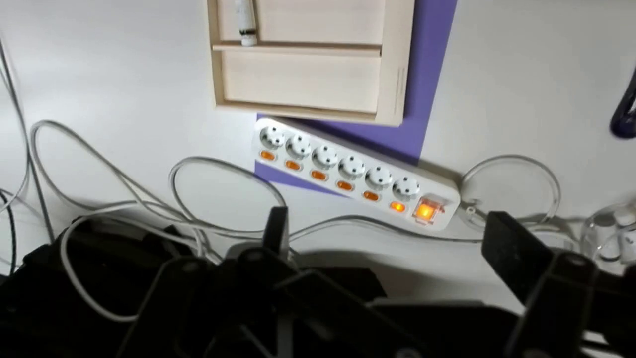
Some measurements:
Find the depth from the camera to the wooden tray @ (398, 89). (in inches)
19.5 inches
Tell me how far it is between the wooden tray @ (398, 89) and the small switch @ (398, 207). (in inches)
6.6 inches
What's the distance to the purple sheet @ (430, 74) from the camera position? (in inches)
19.3 inches
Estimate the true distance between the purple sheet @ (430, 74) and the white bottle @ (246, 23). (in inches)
10.3 inches
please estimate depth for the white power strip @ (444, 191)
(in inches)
19.9 inches
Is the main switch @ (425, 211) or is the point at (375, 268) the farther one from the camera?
The point at (375, 268)
